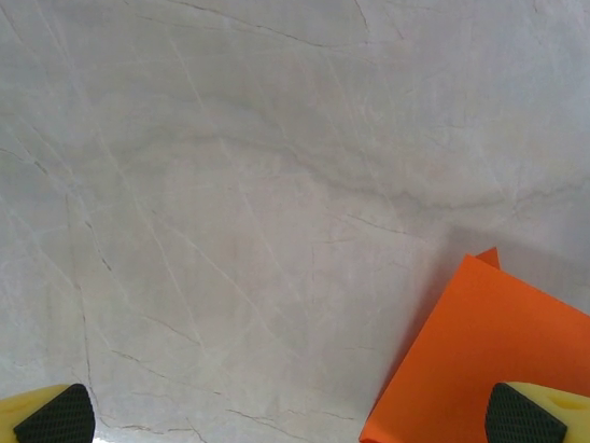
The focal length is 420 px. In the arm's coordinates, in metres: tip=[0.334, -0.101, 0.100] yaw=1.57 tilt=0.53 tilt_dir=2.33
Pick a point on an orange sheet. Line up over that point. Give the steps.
Orange sheet: pixel (495, 330)
Spot straight below the gripper: (205, 315)
Gap right in the image ≈ 0.124 m
Gap up in the image ≈ -0.013 m
Image right, in the arm's axes = (cos(yaw), sin(yaw)) = (cos(1.57), sin(1.57)) = (0.001, 1.000)
Image up, in the arm's axes = (-sin(yaw), cos(yaw)) = (-1.000, 0.001)
Move = gap right · image right + gap up · image up = 0.124 · (0.001, 1.000) + (-0.013) · (-1.000, 0.001) = (0.013, 0.124) m
Goal = tip + move = (0.334, -0.101) + (0.013, 0.124) = (0.347, 0.023) m
Length of the move = √(0.013² + 0.124²) = 0.125 m
Lined up to begin with (within 0.02 m)? 0.125 ≥ 0.02, so no
